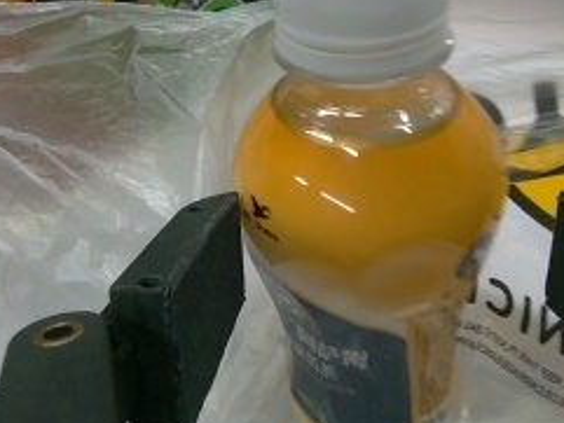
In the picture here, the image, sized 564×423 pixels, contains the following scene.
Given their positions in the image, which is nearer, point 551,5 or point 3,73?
point 551,5

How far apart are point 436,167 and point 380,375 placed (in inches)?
1.95

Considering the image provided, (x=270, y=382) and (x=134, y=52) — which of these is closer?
(x=134, y=52)

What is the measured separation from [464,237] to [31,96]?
0.11 meters

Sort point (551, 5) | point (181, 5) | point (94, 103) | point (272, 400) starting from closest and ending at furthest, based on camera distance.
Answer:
point (551, 5) < point (94, 103) < point (272, 400) < point (181, 5)

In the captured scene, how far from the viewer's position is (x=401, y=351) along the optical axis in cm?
9.4

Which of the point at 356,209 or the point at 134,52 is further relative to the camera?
the point at 134,52

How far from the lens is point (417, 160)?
0.234 feet

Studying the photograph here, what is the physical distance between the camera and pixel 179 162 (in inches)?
4.82

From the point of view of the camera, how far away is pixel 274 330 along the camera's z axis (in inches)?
8.21

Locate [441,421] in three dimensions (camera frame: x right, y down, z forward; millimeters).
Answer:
(47, 62, 145)

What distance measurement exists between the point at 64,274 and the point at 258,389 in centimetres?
9.4

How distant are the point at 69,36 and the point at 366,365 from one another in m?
0.10

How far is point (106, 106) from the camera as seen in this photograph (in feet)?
0.41

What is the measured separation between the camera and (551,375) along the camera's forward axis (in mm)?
180

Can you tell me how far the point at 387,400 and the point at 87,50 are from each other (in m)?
0.10

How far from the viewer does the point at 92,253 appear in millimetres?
137

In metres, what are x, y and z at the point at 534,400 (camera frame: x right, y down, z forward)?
(0.093, 0.070, 0.179)

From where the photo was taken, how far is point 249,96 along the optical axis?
0.12 metres

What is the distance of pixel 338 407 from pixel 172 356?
65 mm

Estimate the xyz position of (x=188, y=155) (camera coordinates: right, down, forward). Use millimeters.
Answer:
(-21, -13, 121)

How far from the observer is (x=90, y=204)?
0.13 meters

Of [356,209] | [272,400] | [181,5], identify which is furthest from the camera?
[181,5]
